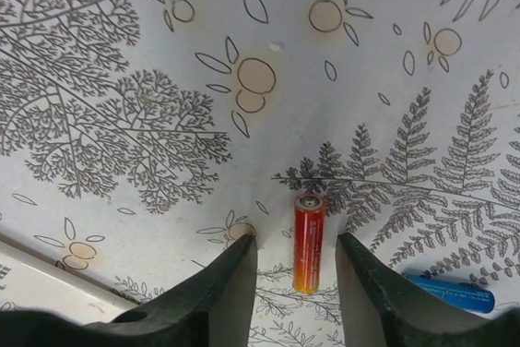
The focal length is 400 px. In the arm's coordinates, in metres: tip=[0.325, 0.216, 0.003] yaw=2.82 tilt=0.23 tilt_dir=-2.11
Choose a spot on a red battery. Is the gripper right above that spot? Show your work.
Red battery: at (308, 243)
Going straight down, the gripper lands at: (295, 240)
Error right in the picture ~ 0.004 m
Error up in the picture ~ 0.003 m
Picture right, in the arm's axes = (cos(yaw), sin(yaw)) = (cos(2.82), sin(2.82)) = (-0.949, 0.316)
Picture up, in the arm's axes = (-sin(yaw), cos(yaw)) = (-0.316, -0.949)
Move = error right * picture right + error up * picture up = 0.004 * (-0.949, 0.316) + 0.003 * (-0.316, -0.949) = (-0.005, -0.002) m
Goal = tip + move = (0.325, 0.216) + (-0.005, -0.002) = (0.320, 0.214) m
Distance to move = sqrt((-0.005)**2 + (-0.002)**2) = 0.005 m
Lined up (within 0.02 m)? 0.005 < 0.02, so yes
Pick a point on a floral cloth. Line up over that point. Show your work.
Floral cloth: at (88, 77)
Going straight down, the gripper lands at: (295, 240)
Error right in the picture ~ -0.056 m
Error up in the picture ~ 0.065 m
Picture right, in the arm's axes = (cos(yaw), sin(yaw)) = (cos(2.82), sin(2.82)) = (-0.949, 0.316)
Picture up, in the arm's axes = (-sin(yaw), cos(yaw)) = (-0.316, -0.949)
Move = error right * picture right + error up * picture up = -0.056 * (-0.949, 0.316) + 0.065 * (-0.316, -0.949) = (0.033, -0.079) m
Goal = tip + move = (0.325, 0.216) + (0.033, -0.079) = (0.358, 0.137) m
Distance to move = sqrt(0.033**2 + (-0.079)**2) = 0.086 m
Already lined up (within 0.02 m)? 0.086 >= 0.02, so no
